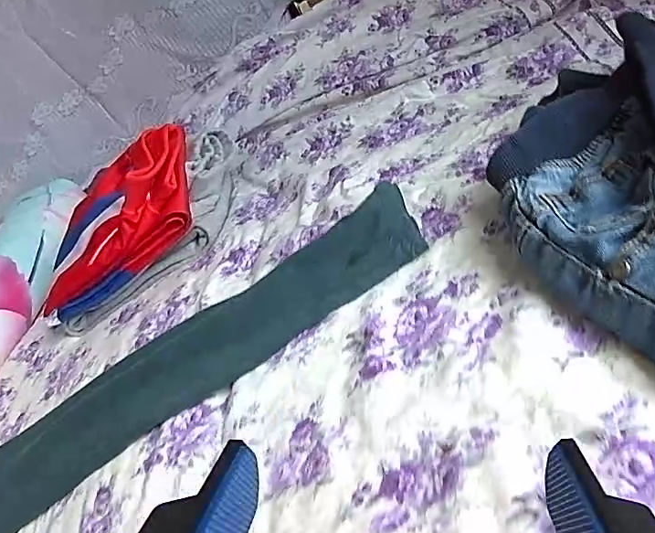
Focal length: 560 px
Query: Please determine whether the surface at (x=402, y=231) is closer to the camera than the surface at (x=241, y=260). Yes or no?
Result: Yes
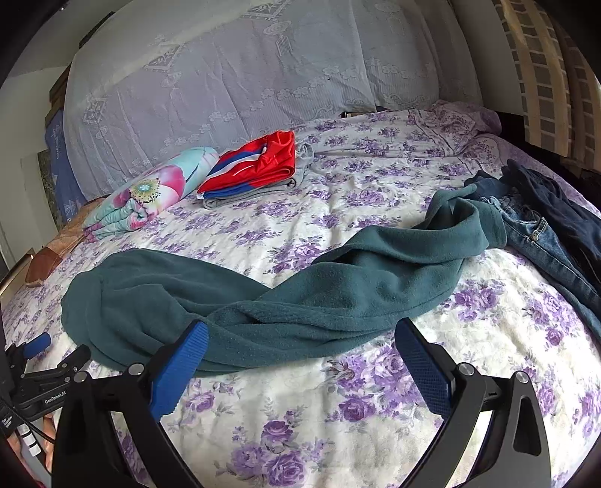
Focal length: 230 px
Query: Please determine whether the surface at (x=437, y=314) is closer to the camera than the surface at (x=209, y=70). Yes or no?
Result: Yes
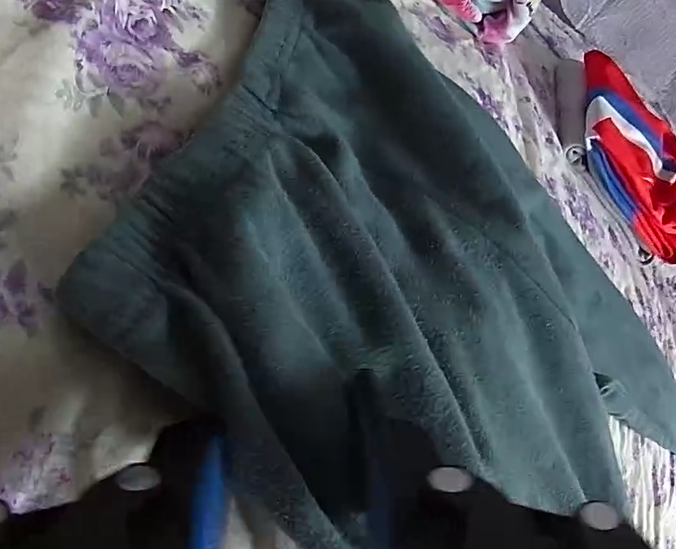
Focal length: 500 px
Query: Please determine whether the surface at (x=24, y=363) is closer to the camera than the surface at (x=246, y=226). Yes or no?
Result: Yes
